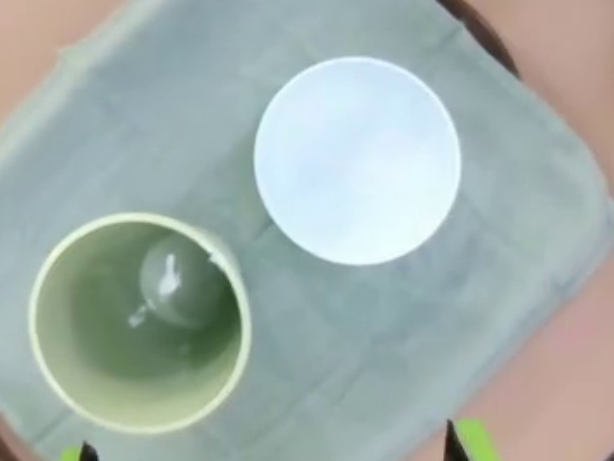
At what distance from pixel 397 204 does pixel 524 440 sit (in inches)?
8.26

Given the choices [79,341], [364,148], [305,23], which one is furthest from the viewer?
[305,23]

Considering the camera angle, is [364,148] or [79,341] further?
[364,148]

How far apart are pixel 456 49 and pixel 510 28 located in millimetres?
51

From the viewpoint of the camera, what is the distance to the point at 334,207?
354mm

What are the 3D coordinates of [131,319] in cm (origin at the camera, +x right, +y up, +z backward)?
(-10.8, -5.4, -37.2)

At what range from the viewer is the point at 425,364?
39.9cm

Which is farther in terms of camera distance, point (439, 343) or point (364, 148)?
point (439, 343)

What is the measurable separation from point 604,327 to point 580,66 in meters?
0.188

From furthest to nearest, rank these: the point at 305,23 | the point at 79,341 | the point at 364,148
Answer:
the point at 305,23 > the point at 364,148 > the point at 79,341

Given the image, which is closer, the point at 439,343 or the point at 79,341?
the point at 79,341

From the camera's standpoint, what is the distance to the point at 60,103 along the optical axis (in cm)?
37.1

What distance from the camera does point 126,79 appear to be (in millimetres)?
377

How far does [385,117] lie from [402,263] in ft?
0.327

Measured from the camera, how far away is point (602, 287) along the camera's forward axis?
0.423 m

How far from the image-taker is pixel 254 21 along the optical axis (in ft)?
1.280

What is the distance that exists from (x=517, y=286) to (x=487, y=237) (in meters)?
0.037

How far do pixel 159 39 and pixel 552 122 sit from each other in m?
0.262

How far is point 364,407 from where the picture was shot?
39.8cm

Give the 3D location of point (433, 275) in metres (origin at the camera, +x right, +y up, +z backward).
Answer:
(0.083, -0.029, -0.401)

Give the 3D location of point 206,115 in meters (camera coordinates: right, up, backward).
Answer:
(-0.063, 0.073, -0.389)

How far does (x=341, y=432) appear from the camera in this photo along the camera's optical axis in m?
0.397

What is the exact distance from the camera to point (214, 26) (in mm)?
386
